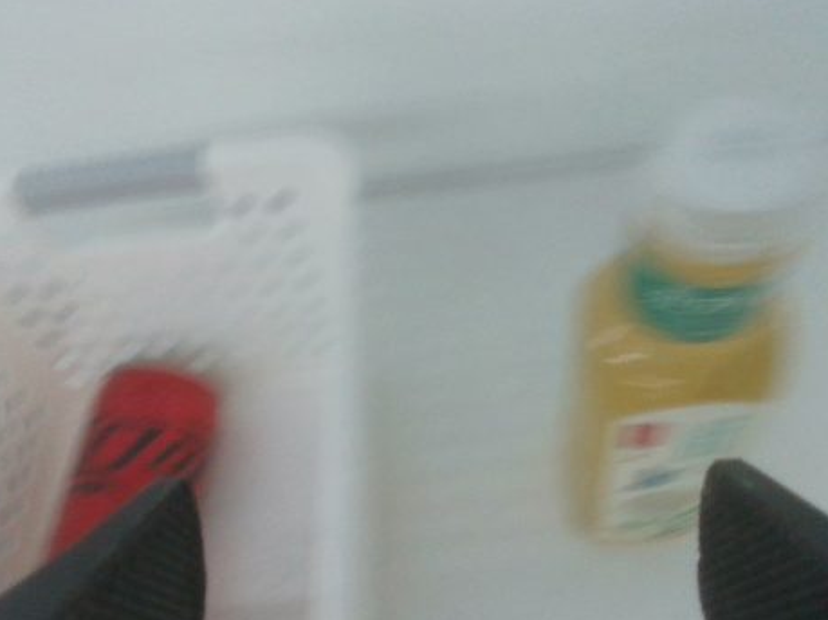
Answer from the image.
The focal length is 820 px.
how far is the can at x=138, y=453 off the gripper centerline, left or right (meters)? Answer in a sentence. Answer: I need to move sideways to line up with the can at x=138, y=453, and the move is 0.129 m to the left.
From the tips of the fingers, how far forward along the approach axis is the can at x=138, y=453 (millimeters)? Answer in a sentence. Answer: Along the gripper's pointing direction, the can at x=138, y=453 lies ahead of the fingertips by 213 mm.
